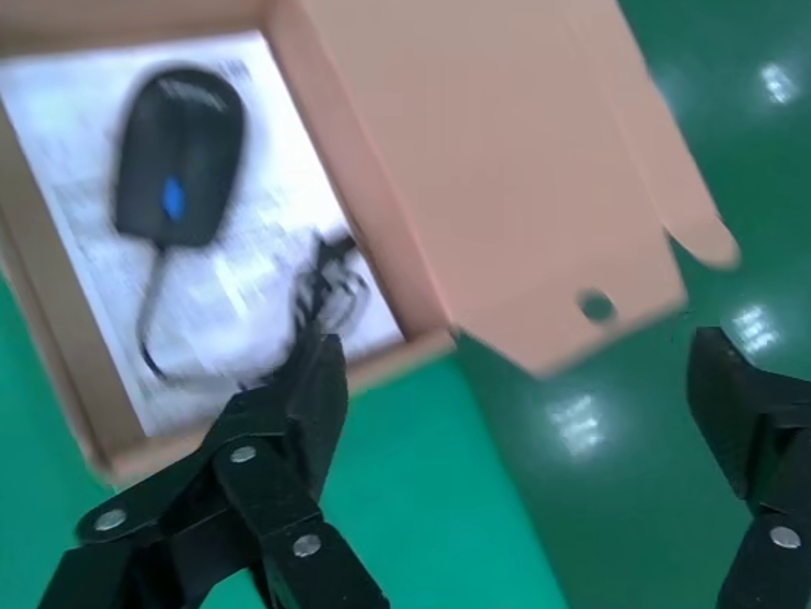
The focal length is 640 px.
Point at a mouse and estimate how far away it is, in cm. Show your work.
Pixel: (181, 146)
Edge pixels: (164, 247), (194, 69)
Size in the image = √((194 - 164)² + (247 - 69)²) = 181 px
Real size ≈ 9.9 cm
Distance from the camera = focal length · real size / size in the image = 640 · 9.9 / 181 = 35.0 cm
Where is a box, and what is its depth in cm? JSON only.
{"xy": [513, 172], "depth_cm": 39.4}
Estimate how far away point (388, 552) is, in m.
0.359
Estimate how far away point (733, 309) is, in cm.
56.0
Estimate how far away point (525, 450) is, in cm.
41.8
